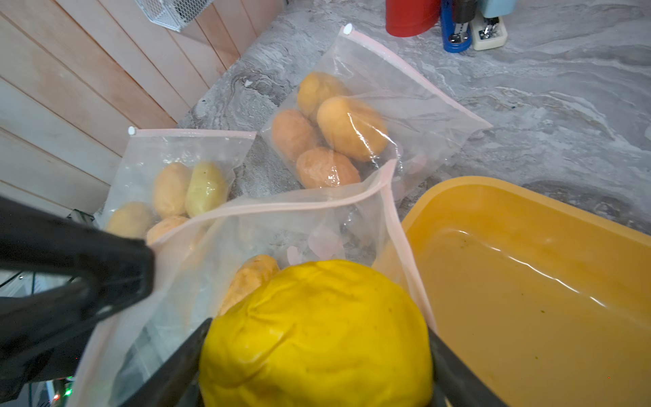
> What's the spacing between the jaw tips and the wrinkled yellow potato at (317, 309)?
3.5 cm.
